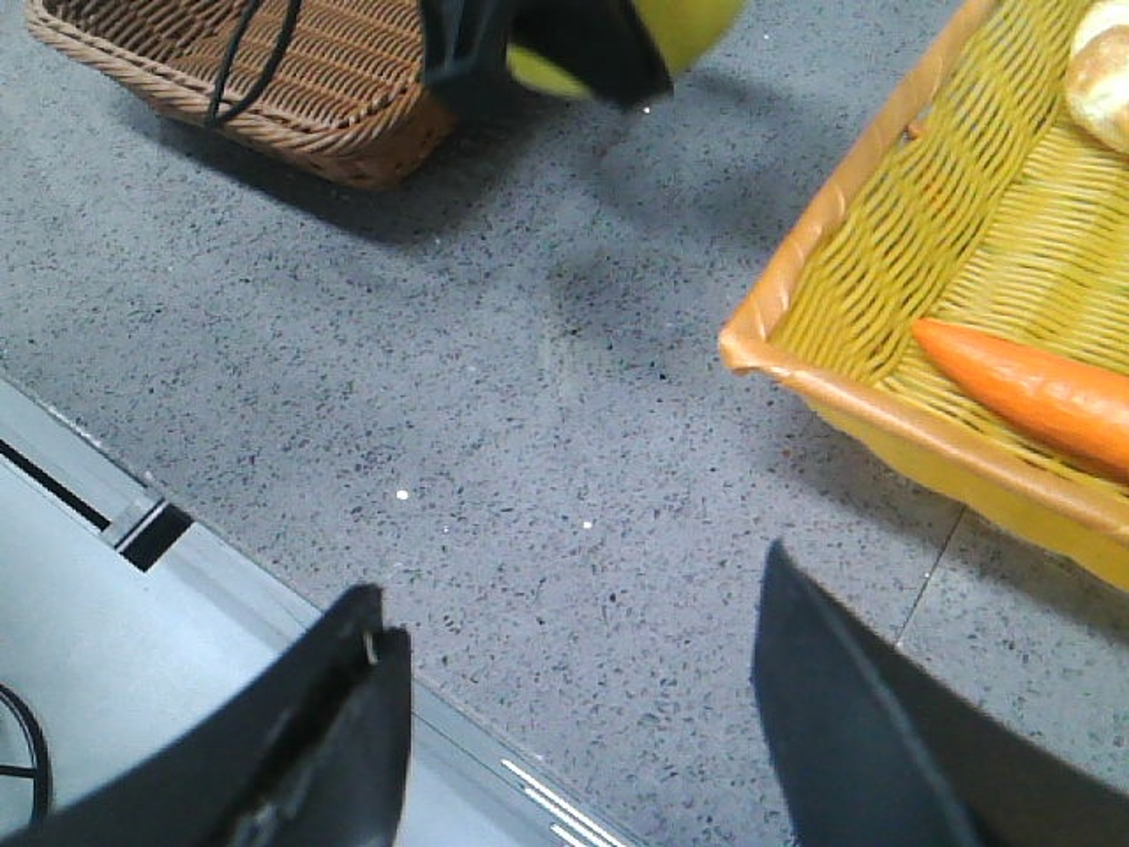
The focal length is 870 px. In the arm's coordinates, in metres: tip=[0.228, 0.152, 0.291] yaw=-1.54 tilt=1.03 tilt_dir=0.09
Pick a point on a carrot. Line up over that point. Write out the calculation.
Carrot: pixel (1068, 404)
Where the gripper would land: below the picture
Offset right in the picture ~ 0.146 m
Offset up in the picture ~ 0.124 m
Picture right, in the arm's axes = (cos(yaw), sin(yaw)) = (cos(-1.54), sin(-1.54)) = (0.031, -1.000)
Picture up, in the arm's axes = (-sin(yaw), cos(yaw)) = (1.000, 0.031)
Move = offset right * picture right + offset up * picture up = 0.146 * (0.031, -1.000) + 0.124 * (1.000, 0.031) = (0.129, -0.142) m
Goal = tip + move = (0.228, 0.152) + (0.129, -0.142) = (0.357, 0.010) m
Distance to move = sqrt(0.129**2 + (-0.142)**2) = 0.192 m
Lined up before the move (within 0.02 m)? 0.192 >= 0.02, so no
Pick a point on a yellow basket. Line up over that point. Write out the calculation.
Yellow basket: pixel (974, 210)
Where the gripper would land: below the picture
Offset right in the picture ~ 0.152 m
Offset up in the picture ~ 0.234 m
Picture right, in the arm's axes = (cos(yaw), sin(yaw)) = (cos(-1.54), sin(-1.54)) = (0.031, -1.000)
Picture up, in the arm's axes = (-sin(yaw), cos(yaw)) = (1.000, 0.031)
Move = offset right * picture right + offset up * picture up = 0.152 * (0.031, -1.000) + 0.234 * (1.000, 0.031) = (0.239, -0.145) m
Goal = tip + move = (0.228, 0.152) + (0.239, -0.145) = (0.467, 0.007) m
Distance to move = sqrt(0.239**2 + (-0.145)**2) = 0.280 m
Lined up before the move (within 0.02 m)? 0.280 >= 0.02, so no
